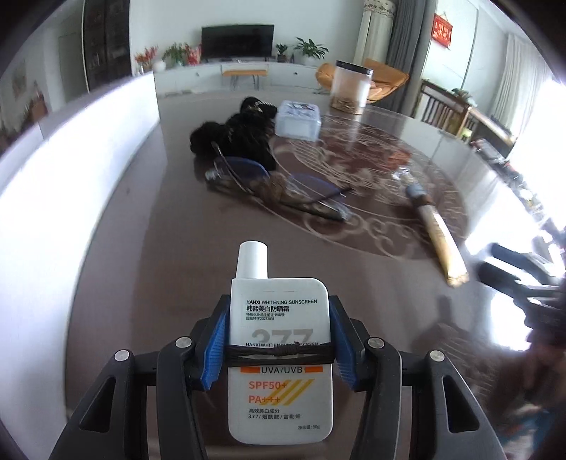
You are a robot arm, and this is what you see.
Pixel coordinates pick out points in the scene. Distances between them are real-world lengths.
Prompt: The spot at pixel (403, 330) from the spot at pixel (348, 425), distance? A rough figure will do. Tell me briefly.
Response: About 7cm.

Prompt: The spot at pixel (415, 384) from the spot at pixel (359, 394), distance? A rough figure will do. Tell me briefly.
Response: About 5cm.

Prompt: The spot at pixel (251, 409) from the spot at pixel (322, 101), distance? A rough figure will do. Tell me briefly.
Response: About 56cm.

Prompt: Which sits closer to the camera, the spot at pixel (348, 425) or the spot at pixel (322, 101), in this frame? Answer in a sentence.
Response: The spot at pixel (348, 425) is closer to the camera.

